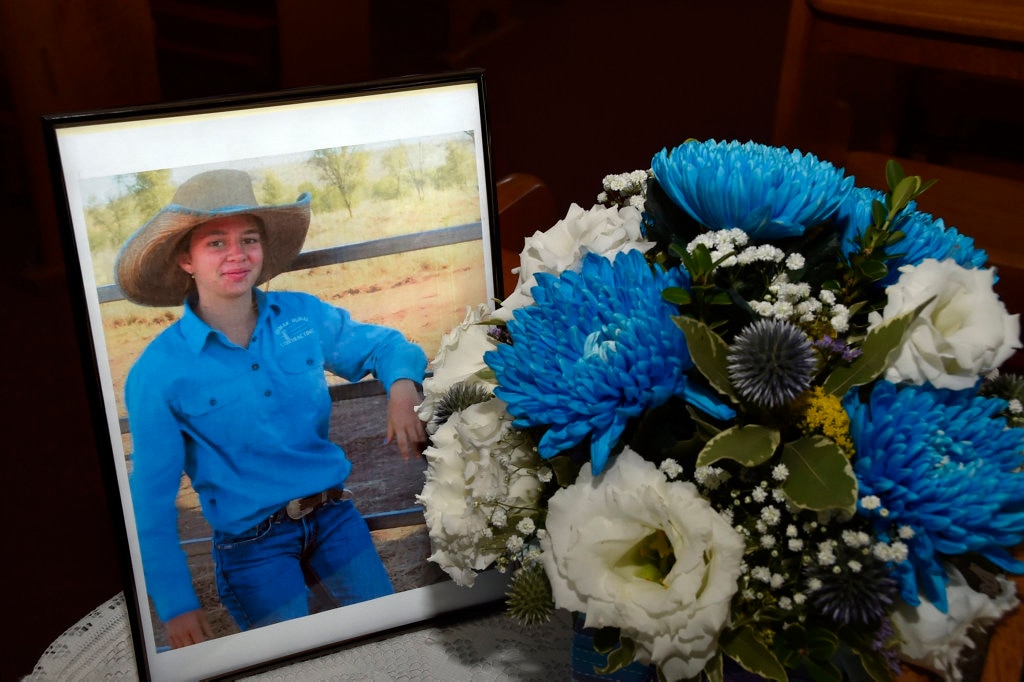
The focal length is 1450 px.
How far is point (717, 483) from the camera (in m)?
0.729
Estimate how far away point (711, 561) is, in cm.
71.5
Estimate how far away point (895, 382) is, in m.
0.729
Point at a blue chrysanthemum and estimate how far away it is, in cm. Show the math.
Position in the image: (595, 355)
Endpoints: (513, 423), (687, 278)
Apparent size = √((687 − 513)² + (423 − 278)²) = 226 px
True size ≈ 11.5 cm
Distance from the camera = focal length × true size / apparent size = 1450 × 11.5 / 226 = 73.8 cm
